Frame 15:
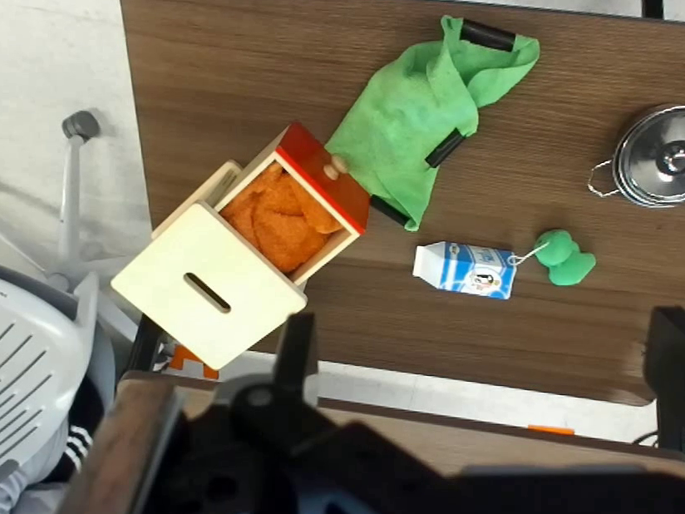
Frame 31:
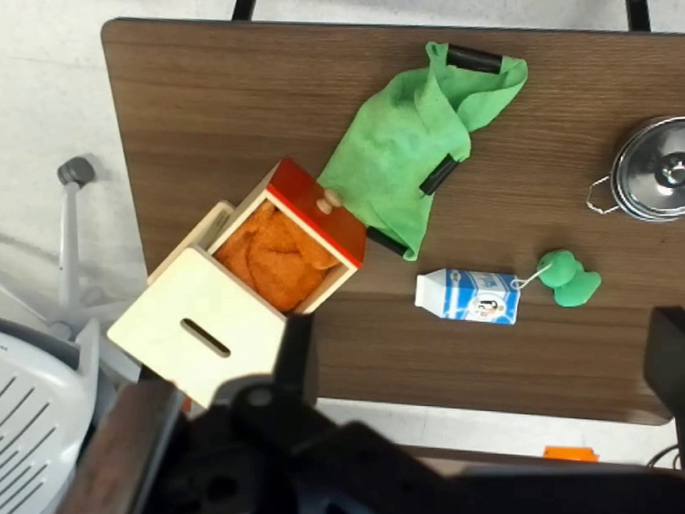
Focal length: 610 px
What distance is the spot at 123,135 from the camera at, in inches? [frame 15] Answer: 60.0 inches
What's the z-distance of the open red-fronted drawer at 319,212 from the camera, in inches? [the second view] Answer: 23.2 inches
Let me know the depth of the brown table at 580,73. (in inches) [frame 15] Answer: 22.1 inches
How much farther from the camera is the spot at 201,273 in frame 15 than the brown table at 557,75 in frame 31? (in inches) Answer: 3.4 inches
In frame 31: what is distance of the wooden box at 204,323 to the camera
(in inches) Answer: 24.6 inches
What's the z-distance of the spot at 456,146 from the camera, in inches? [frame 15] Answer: 24.0 inches
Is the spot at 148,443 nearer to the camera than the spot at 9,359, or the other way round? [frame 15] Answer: the spot at 148,443
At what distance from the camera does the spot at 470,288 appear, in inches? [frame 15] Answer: 27.2 inches
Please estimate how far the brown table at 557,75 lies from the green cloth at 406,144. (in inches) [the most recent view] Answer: 5.9 inches
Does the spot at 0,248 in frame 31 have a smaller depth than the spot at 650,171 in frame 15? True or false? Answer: false
